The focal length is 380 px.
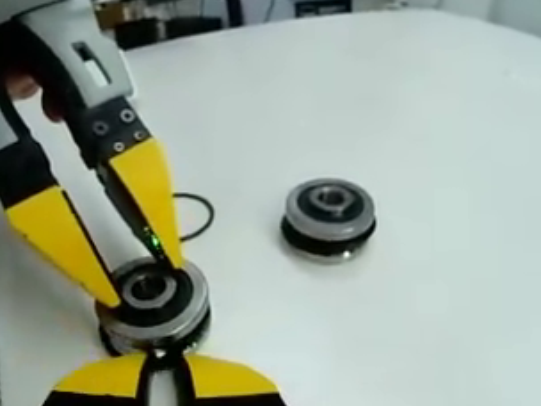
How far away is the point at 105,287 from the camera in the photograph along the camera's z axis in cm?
11.9

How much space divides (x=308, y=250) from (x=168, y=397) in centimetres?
8.7

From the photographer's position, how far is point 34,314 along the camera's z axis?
5.28 inches

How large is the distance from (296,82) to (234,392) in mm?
339

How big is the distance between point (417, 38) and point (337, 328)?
62.6cm

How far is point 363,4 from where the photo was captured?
6.860 ft

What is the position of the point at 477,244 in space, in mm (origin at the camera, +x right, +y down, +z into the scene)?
(109, 23, 174)

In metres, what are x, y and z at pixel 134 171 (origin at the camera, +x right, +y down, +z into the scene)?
(-0.049, -0.011, 0.129)

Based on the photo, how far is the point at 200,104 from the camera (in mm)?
334

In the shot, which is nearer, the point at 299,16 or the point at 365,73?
the point at 365,73

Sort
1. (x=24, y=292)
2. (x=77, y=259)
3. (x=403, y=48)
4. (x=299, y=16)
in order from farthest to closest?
(x=299, y=16) > (x=403, y=48) > (x=24, y=292) > (x=77, y=259)

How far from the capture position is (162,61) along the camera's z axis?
48.7 cm

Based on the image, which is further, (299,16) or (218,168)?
(299,16)

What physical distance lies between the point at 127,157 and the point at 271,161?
4.98 inches

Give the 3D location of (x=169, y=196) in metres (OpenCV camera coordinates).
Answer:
(-0.037, -0.002, 0.135)

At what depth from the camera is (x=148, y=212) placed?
0.428ft

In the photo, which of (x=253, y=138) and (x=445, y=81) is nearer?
(x=253, y=138)

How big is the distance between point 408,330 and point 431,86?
31.6 cm

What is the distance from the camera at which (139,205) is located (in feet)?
0.423

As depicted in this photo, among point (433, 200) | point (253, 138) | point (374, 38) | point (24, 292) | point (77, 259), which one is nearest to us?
point (77, 259)

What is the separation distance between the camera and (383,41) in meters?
0.557

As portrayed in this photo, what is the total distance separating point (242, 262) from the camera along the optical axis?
0.168m

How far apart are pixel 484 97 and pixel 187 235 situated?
35.0 cm
